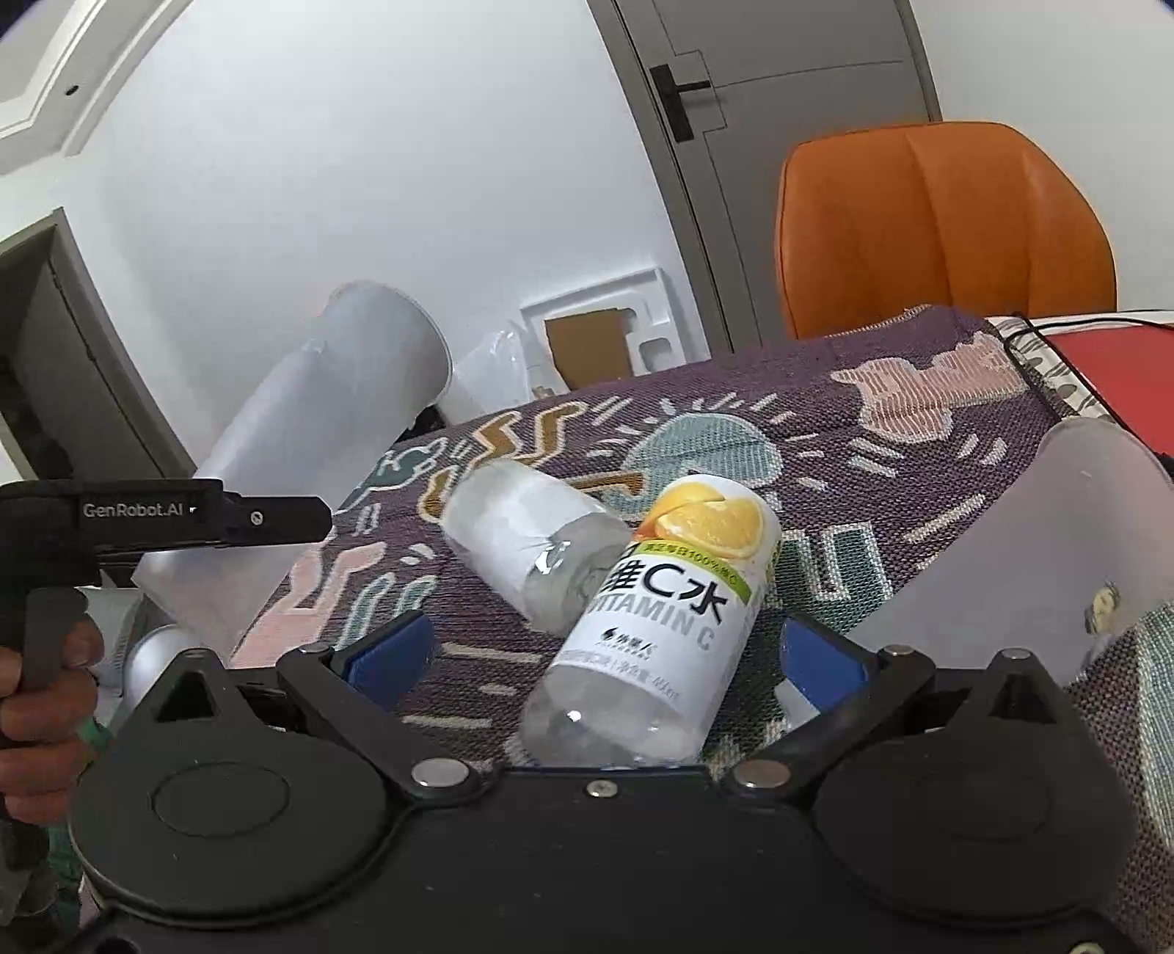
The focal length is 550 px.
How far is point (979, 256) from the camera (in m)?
0.523
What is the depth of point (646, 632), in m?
0.173
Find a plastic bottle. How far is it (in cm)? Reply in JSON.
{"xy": [633, 687], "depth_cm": 16.0}
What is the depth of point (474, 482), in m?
0.282
